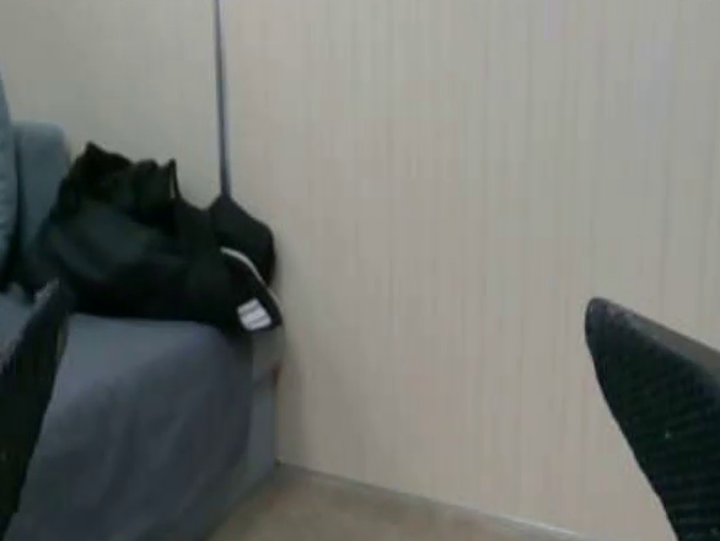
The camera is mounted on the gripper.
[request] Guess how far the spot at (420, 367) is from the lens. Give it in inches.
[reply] Somewhere near 42.8 in.
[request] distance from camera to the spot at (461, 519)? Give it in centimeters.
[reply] I'd say 106.6 cm.
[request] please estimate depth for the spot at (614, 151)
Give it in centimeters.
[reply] Roughly 94.5 cm.
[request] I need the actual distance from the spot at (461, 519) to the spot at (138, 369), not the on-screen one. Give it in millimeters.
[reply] About 599 mm apart.
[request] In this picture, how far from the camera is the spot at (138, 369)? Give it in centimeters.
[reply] About 78.5 cm from the camera.
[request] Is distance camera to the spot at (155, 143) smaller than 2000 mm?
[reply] yes
